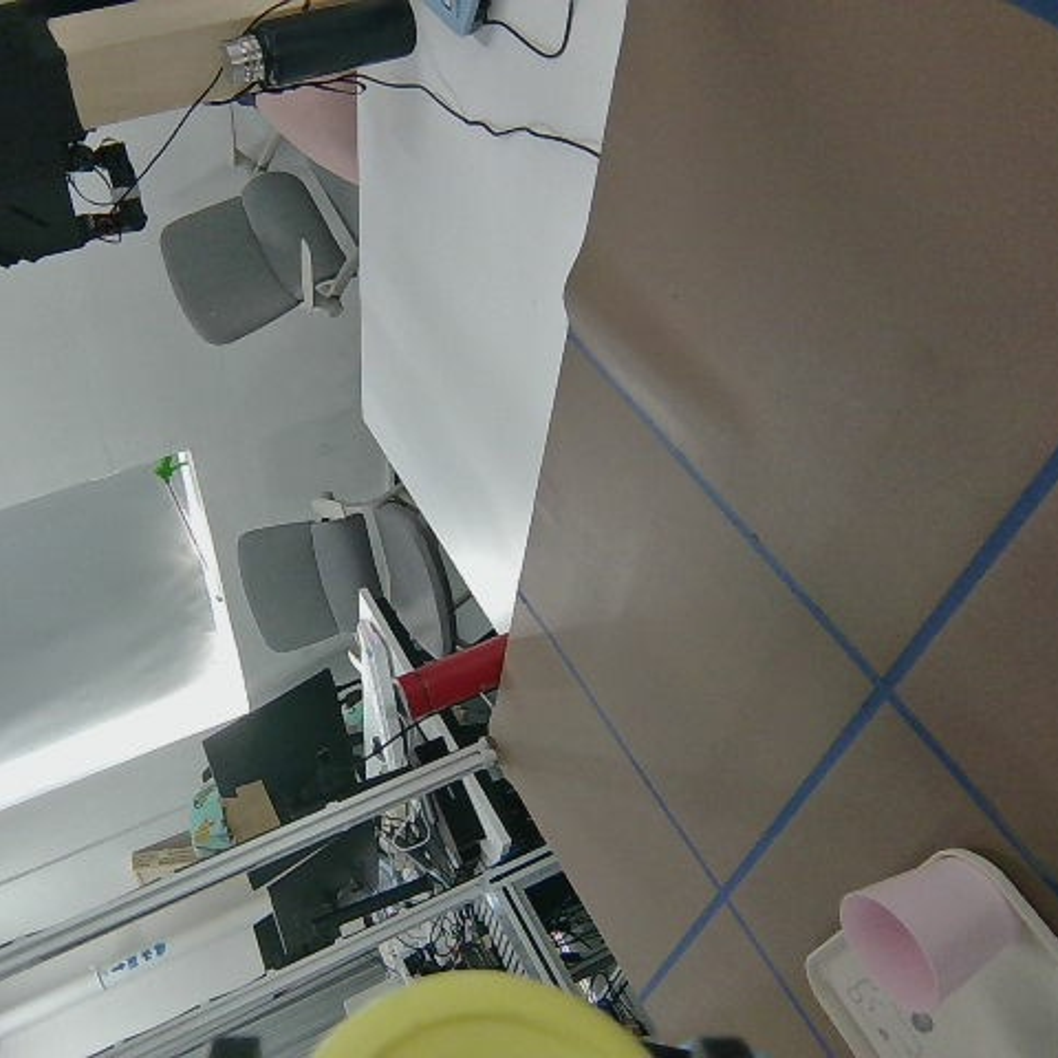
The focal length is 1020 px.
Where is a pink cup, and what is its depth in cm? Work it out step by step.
Pixel: (926, 926)
Opposite edges: (867, 971), (984, 874)
Span in pixels = sqrt((984 - 867)**2 + (971 - 874)**2) = 152 px
Actual span ~ 9.7 cm
Distance from the camera = focal length * actual span / span in pixels = 1020 * 9.7 / 152 = 65.1 cm
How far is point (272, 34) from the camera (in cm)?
116.5
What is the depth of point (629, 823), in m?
1.146
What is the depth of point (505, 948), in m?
2.016
